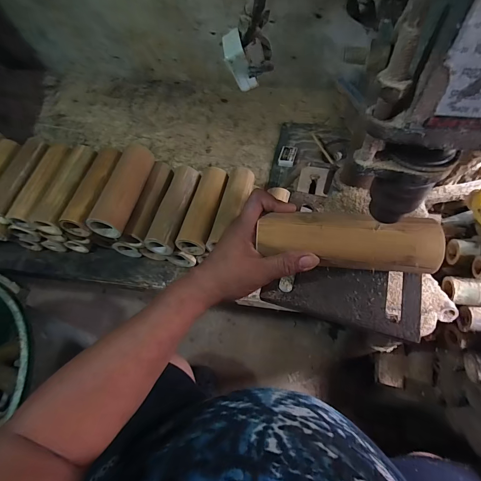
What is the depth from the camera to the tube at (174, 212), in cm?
58.6
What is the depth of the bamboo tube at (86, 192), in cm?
56.6
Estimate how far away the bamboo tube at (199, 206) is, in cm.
58.1
